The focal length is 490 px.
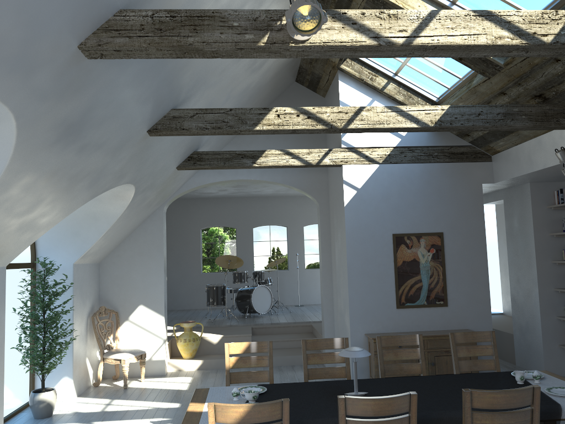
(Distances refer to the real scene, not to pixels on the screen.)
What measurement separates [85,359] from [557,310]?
268 inches

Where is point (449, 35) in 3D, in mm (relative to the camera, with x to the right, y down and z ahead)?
(1048, -1107, 3062)

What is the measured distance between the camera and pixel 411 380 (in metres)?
4.11

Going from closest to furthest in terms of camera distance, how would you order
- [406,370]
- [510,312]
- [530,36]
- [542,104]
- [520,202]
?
1. [530,36]
2. [406,370]
3. [542,104]
4. [520,202]
5. [510,312]

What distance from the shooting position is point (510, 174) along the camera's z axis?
666 cm

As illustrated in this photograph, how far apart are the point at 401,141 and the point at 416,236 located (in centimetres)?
138

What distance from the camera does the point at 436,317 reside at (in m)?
6.87

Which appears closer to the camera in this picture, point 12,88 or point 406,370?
point 12,88

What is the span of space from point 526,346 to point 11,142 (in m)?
7.28

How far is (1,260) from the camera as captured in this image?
4.61m

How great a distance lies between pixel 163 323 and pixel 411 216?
13.8 ft

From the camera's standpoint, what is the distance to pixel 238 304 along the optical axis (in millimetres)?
10950

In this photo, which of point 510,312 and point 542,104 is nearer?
point 542,104

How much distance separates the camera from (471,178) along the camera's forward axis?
279 inches

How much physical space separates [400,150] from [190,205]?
293 inches

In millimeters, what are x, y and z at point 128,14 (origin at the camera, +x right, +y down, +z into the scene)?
(-925, -1186, 2934)

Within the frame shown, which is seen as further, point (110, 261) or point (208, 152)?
point (110, 261)

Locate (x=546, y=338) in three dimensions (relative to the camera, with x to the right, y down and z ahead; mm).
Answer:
(3752, 1792, 6954)

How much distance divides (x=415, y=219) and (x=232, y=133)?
3.24m

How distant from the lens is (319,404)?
3.53 m

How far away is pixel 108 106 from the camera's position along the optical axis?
3813 millimetres

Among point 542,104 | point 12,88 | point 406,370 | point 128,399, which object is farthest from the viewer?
point 128,399

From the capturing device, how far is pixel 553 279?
7.04 meters
